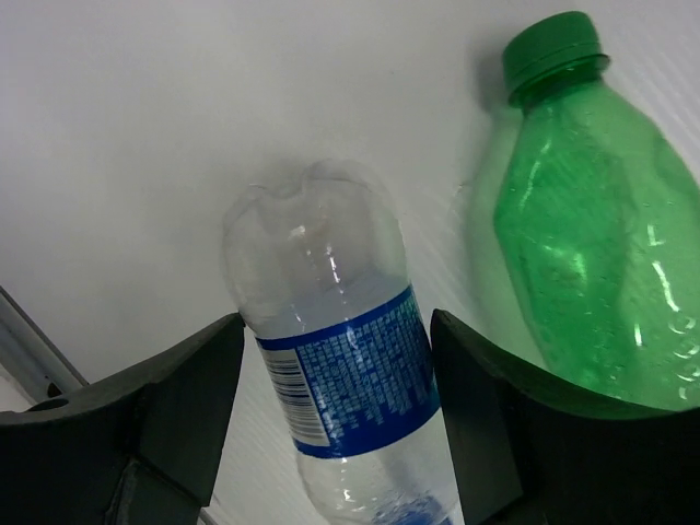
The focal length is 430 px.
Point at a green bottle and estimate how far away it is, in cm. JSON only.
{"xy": [596, 221], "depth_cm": 12.6}
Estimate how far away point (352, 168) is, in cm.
17.2
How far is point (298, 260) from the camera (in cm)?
13.2
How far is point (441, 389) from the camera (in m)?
0.132
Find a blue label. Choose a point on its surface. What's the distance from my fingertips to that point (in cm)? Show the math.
Where the fingertips would meet: at (336, 321), depth: about 14.9 cm
Blue label: at (353, 382), depth: about 12.2 cm
Ahead = object depth - fingertip depth = 12.2 - 14.9 = -2.7 cm
Right of the fingertips: about 0.6 cm
Down from the fingertips: about 1.4 cm
Distance = sqrt(ahead^2 + right^2 + down^2) = sqrt((-2.7)^2 + 0.6^2 + 1.4^2) = 3.1 cm
